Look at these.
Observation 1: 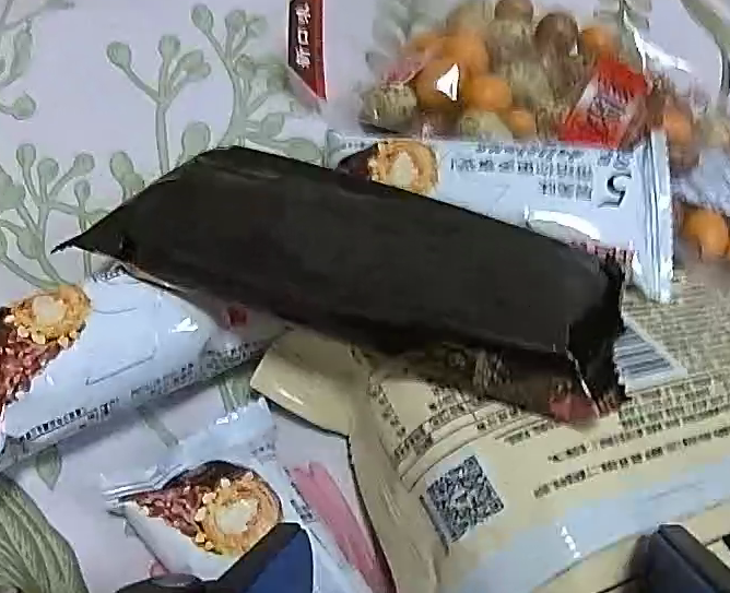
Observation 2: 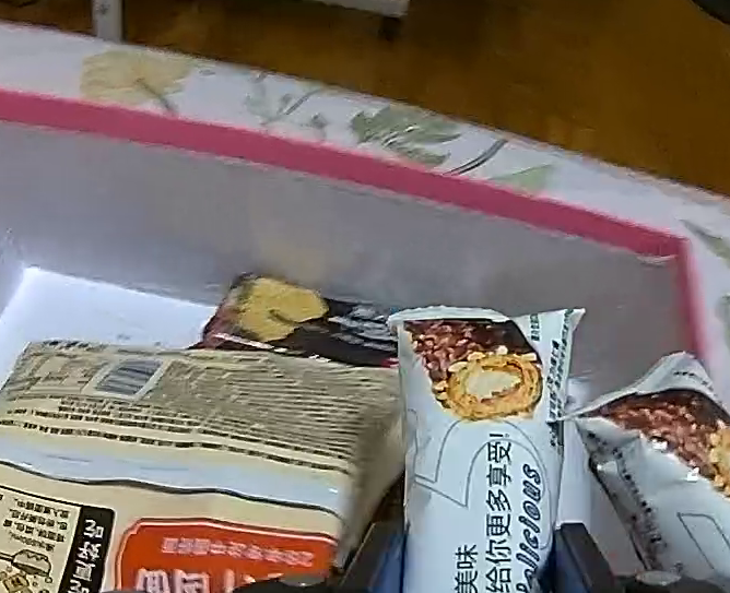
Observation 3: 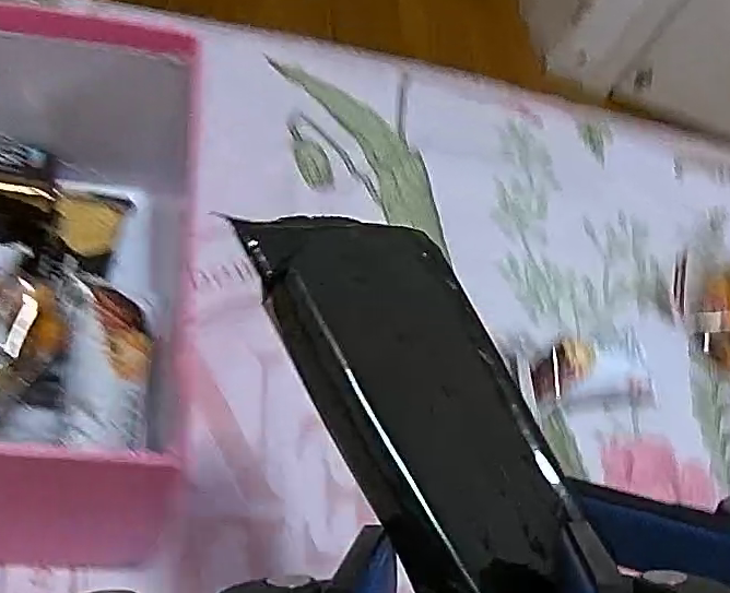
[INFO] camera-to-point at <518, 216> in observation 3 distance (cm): 50.5
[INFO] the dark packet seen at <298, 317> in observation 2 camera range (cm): 32.4
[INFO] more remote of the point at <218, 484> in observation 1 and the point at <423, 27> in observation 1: point at <423, 27> in observation 1
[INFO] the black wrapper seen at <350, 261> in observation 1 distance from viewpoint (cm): 18.0
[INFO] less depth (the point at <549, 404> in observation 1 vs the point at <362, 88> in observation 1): point at <549, 404> in observation 1
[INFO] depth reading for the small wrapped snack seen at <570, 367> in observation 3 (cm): 40.9
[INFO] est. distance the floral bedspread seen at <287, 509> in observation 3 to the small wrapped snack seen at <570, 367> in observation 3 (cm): 16.4
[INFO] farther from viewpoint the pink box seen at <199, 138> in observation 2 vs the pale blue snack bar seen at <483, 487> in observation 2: pink box
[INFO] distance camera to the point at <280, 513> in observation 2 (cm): 22.2
